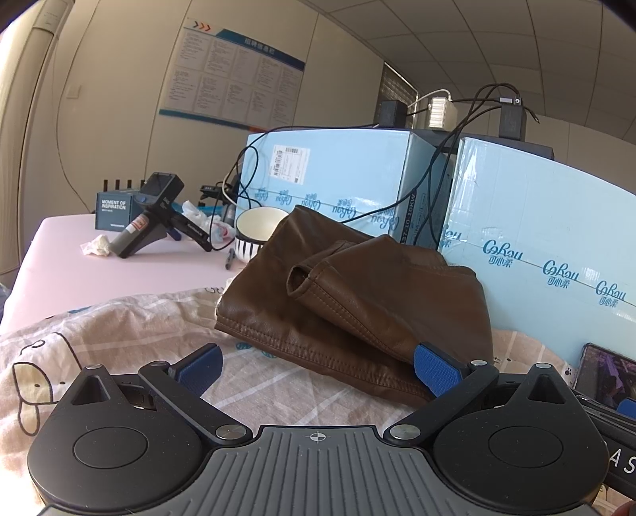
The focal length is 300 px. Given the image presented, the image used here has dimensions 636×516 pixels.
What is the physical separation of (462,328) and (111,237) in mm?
685

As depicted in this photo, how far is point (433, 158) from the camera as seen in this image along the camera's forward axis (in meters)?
0.399

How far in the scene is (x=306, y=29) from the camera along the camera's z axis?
198.2 cm

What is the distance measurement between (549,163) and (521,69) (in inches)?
120.00

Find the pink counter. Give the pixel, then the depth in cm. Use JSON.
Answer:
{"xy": [80, 270], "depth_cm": 35.2}

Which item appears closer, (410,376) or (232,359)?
(410,376)

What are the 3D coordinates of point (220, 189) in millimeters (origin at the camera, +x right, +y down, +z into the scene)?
(-266, -227, 747)

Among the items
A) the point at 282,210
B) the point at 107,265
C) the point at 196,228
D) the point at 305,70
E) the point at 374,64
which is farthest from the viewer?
the point at 374,64

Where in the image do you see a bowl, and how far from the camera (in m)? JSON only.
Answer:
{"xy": [254, 230], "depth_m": 0.534}

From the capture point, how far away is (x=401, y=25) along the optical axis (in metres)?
1.940

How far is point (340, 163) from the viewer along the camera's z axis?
478 mm

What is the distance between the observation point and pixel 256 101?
1993mm

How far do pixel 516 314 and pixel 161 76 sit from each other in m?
2.156

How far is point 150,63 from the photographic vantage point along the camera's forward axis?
1.320m

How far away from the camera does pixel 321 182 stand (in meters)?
0.516

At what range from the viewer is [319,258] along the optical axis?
29.6 centimetres

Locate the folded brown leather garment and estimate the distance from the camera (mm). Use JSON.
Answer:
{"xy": [357, 293], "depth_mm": 215}

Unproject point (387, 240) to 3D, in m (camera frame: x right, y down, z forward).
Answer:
(0.077, -0.037, 0.328)

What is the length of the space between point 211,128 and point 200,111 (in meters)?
0.155

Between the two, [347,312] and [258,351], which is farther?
[258,351]
